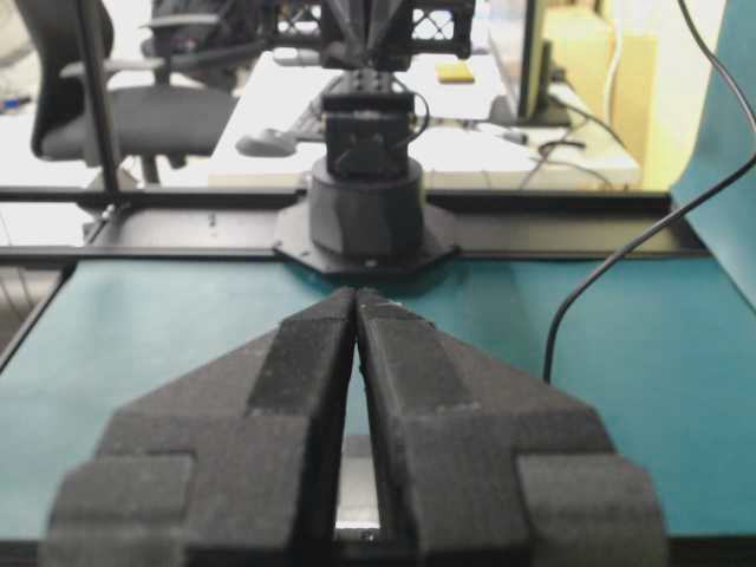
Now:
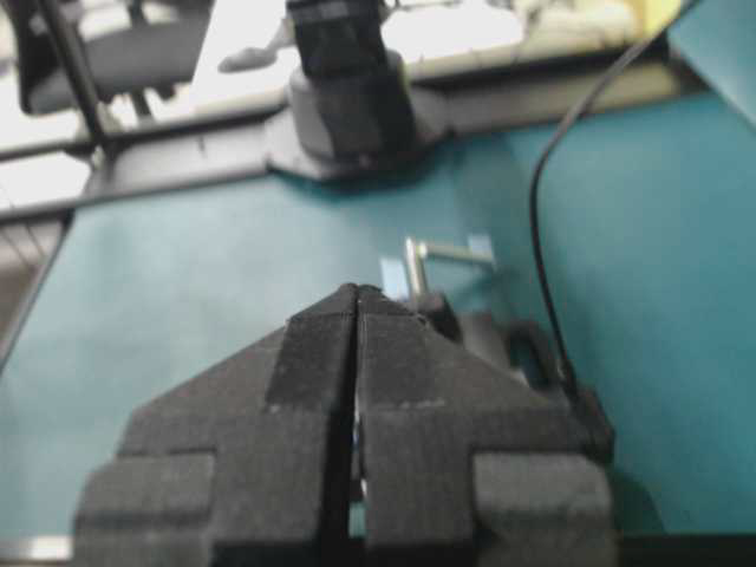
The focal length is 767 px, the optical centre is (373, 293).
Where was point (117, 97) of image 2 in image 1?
[129, 158]
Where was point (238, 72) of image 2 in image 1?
[255, 155]
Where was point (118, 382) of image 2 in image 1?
[92, 445]
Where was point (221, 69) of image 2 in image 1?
[239, 146]
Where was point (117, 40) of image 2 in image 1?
[139, 101]
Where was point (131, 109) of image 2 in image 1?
[140, 172]
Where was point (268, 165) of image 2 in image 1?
[276, 252]
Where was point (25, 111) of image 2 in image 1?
[36, 153]
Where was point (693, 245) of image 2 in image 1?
[682, 402]
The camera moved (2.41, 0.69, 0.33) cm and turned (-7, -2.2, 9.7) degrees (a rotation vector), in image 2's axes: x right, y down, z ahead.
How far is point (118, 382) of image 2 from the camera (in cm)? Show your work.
Same point in image 1: (92, 445)
Lens distortion: small
Without the rotation = (92, 445) rotated by (7, 2.2, -9.7) degrees = (151, 390)
Shift in x = 151 − 118 = 33 px
Pixels from centre = 151 − 373 = -222 px
Depth = (focal length × move right − pixels from centre × move ahead) / shift = (767 × 2.41 − (-222) × 0.33) / 33 = (1848.47 − (-73.26)) / 33 = 1921.73 / 33 = 58.2 cm
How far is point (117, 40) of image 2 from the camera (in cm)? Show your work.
Same point in image 1: (139, 101)
Lens distortion: small
Without the rotation = (139, 101) rotated by (7, 2.2, -9.7) degrees = (125, 43)
Shift in x = 125 − 117 = 8 px, too small to triangulate
Depth by eye ≈ 198.8 cm
